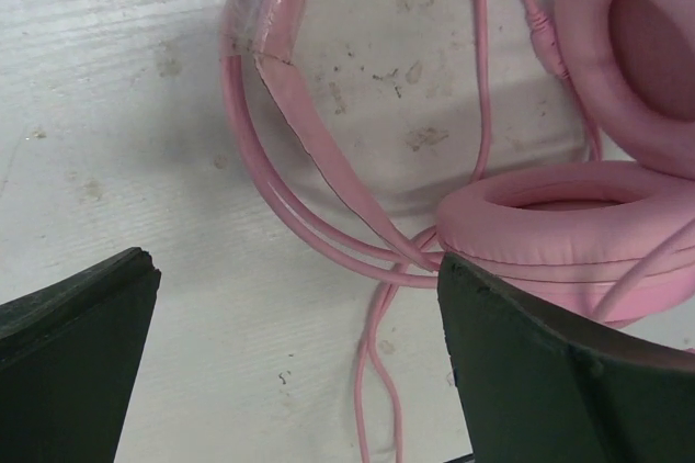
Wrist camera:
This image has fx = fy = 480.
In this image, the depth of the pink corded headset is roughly 6.3 in.
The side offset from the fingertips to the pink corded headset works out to 4.1 in to the right.
